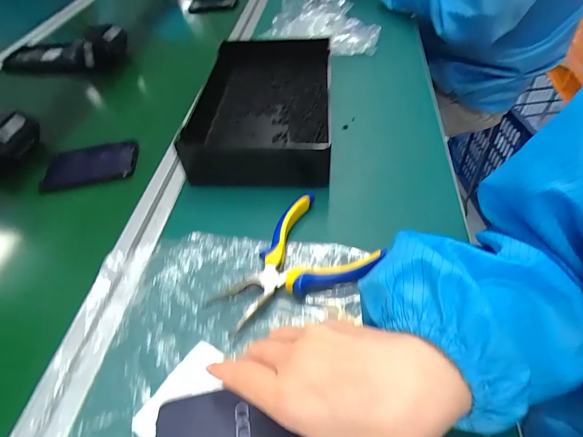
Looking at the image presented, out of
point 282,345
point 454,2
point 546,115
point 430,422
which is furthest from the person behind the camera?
point 546,115

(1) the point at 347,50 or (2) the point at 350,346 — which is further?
(1) the point at 347,50

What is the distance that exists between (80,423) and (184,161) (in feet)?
0.801

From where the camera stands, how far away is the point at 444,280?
193 millimetres

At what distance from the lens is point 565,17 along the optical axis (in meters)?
0.681

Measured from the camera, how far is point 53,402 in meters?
0.259

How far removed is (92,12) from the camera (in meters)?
1.281

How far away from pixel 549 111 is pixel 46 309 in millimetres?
1669

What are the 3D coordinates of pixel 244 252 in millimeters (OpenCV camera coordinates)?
(-45, 33, 340)

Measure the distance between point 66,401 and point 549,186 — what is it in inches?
14.18

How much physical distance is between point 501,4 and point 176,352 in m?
0.657

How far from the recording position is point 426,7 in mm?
632

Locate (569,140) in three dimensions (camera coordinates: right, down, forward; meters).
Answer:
(0.179, -0.050, 0.232)

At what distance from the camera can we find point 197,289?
314 mm

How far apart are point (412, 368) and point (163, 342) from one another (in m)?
0.192

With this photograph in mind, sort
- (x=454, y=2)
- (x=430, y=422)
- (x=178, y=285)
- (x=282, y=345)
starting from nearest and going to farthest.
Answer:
(x=430, y=422), (x=282, y=345), (x=178, y=285), (x=454, y=2)

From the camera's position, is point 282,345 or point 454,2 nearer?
point 282,345

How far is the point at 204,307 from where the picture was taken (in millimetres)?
299

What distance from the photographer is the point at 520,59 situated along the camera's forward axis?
0.734 metres

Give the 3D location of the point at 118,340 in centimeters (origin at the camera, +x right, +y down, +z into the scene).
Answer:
(-13.8, 9.7, 28.6)

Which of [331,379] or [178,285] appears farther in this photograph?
[178,285]

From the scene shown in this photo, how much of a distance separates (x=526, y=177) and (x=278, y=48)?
1.279 ft

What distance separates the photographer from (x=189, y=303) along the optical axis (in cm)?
30.6
